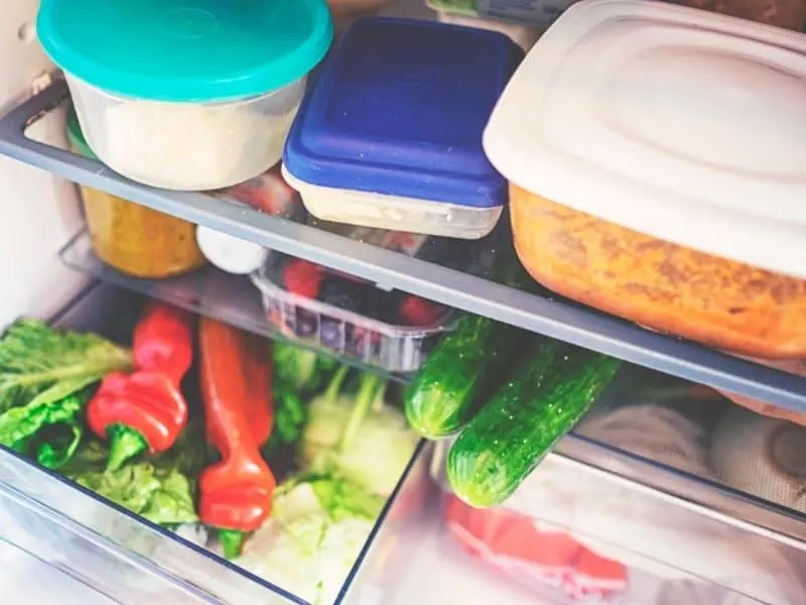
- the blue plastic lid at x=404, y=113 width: 145 millimetres
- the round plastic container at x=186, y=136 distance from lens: 859 millimetres
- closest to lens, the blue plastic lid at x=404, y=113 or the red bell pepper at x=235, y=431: the blue plastic lid
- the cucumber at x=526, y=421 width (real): 46 millimetres
